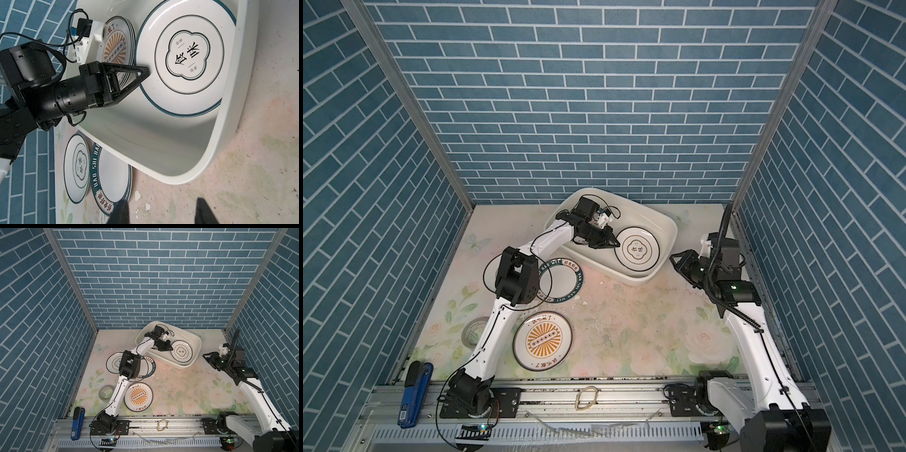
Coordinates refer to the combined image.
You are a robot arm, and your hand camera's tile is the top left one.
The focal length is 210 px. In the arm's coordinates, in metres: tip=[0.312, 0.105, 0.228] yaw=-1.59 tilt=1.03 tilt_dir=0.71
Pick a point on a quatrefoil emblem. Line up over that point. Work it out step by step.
Quatrefoil emblem: at (188, 56)
Where the gripper would land: (298, 167)
Error right in the picture: about -0.133 m
Error up in the picture: about 0.156 m
Picture right, in the arm's axes = (cos(yaw), sin(yaw)) = (cos(-1.59), sin(-1.59)) = (-0.019, -1.000)
Picture up, in the arm's axes = (-sin(yaw), cos(yaw)) = (1.000, -0.019)
Move = error right * picture right + error up * picture up = -0.133 * (-0.019, -1.000) + 0.156 * (1.000, -0.019) = (0.159, 0.130) m
Target = tip + move = (0.312, 0.105) + (0.159, 0.130) = (0.471, 0.235) m
Distance to move = sqrt(0.159^2 + 0.130^2) = 0.205 m
Lined up already (within 0.02 m)? 0.205 >= 0.02, so no
